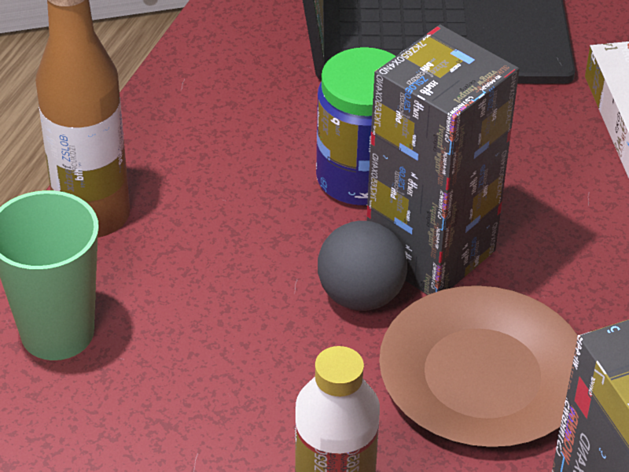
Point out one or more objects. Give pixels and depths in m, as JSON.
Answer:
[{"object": "ball", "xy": [362, 265], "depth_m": 1.202}, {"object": "bottle", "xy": [336, 417], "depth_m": 1.040}]

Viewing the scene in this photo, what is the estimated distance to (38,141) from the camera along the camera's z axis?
101.47 inches

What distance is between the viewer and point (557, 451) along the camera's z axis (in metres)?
1.086

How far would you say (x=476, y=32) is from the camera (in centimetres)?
146.6

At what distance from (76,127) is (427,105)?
10.33 inches

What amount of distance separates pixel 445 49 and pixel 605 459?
0.323 m

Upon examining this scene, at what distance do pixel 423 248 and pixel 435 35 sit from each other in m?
0.158

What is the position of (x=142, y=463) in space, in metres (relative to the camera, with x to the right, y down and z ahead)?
(-0.118, 0.156, 1.147)

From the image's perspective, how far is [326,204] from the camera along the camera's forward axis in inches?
52.28

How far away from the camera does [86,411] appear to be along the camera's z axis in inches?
46.37

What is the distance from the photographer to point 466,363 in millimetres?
1209

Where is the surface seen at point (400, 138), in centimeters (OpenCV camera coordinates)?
(6.1, -6.9, 117.9)

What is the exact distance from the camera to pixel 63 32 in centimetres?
117.2

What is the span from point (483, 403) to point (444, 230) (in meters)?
0.127

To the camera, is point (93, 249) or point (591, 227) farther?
point (591, 227)

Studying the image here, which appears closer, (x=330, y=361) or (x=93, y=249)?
(x=330, y=361)

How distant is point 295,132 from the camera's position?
1388 mm

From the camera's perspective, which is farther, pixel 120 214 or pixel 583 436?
pixel 120 214
